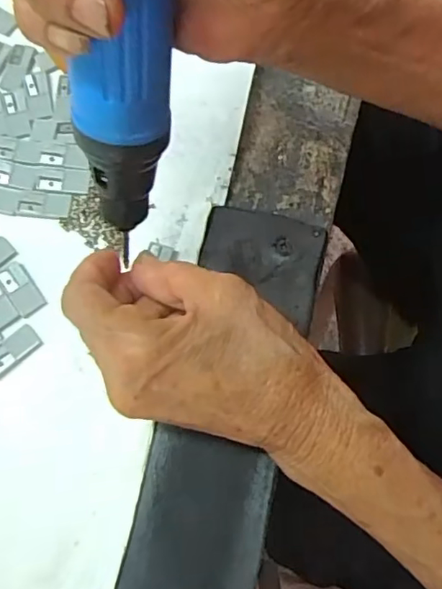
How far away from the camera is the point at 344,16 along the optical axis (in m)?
0.184

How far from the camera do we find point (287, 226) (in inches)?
10.66

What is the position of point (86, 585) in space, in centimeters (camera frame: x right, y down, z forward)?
(-5.7, 12.4, 23.7)

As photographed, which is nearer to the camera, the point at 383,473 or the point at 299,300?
the point at 383,473

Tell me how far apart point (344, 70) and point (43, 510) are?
0.228 meters

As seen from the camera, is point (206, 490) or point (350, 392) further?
point (206, 490)

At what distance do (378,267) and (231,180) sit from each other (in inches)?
8.29

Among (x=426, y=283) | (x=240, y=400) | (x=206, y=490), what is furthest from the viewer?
(x=426, y=283)

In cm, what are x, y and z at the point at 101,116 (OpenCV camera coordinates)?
(-3.7, -5.6, 17.8)

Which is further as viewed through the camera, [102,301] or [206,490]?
[206,490]

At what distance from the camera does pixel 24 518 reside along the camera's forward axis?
256mm

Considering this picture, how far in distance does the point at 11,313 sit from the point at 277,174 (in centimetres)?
15.2

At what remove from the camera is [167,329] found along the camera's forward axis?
195 millimetres

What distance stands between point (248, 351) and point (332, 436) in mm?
44

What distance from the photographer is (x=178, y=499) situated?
23.6 cm

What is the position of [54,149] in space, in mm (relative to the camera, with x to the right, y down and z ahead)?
(-88, -77, 301)

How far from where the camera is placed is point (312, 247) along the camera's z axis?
10.46 inches

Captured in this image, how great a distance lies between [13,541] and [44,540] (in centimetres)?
1.5

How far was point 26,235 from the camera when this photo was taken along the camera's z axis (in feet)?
0.961

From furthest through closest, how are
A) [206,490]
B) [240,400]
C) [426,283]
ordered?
[426,283] → [206,490] → [240,400]

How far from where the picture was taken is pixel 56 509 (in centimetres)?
25.3

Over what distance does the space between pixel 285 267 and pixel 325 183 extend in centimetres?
5.6

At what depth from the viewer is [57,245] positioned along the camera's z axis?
11.40 inches
